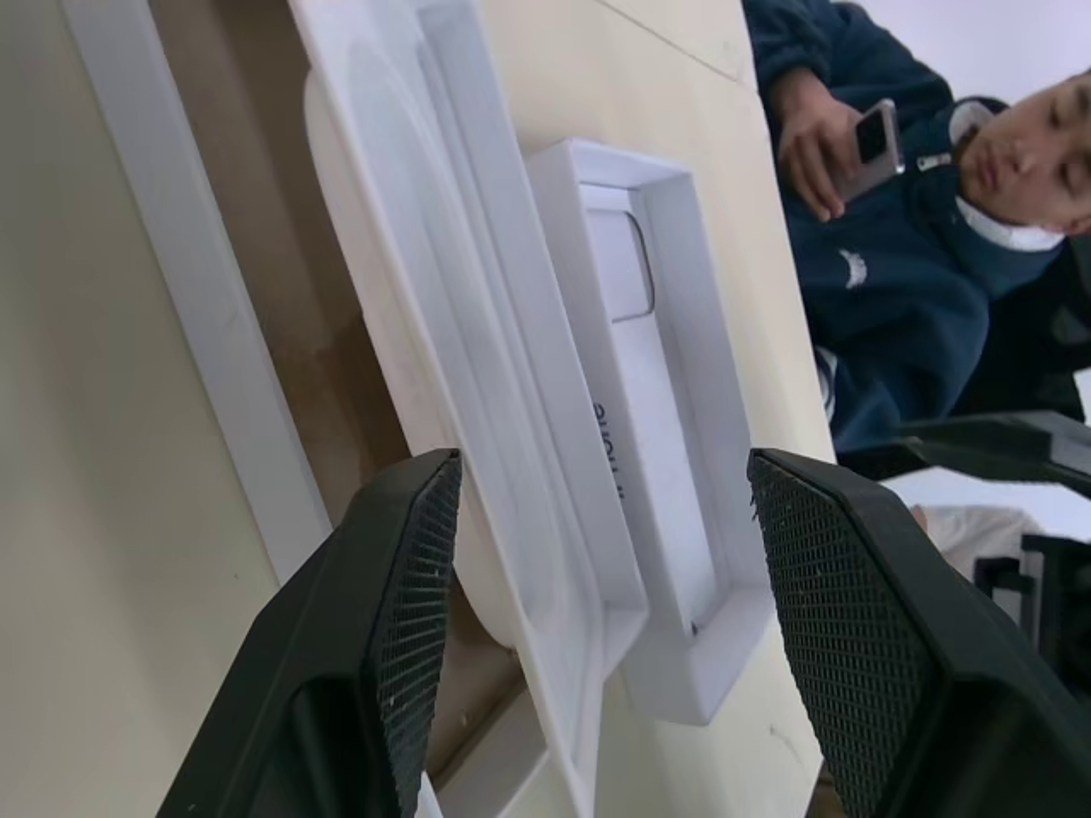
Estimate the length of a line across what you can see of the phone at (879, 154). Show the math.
Real size ≈ 4.9 cm
Edge pixels: (859, 147), (904, 164)
Size in pixels = sqrt((904 - 859)^2 + (164 - 147)^2) = 48 px
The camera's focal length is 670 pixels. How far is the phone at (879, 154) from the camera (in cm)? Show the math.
Depth = focal length * real size / size in pixels = 670 * 4.9 / 48 = 68.4 cm
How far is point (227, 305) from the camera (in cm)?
12.2
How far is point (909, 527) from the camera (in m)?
0.072
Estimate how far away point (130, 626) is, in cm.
10.5
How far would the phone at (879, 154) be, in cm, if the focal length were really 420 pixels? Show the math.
Depth = focal length * real size / size in pixels = 420 * 4.9 / 48 = 42.9 cm
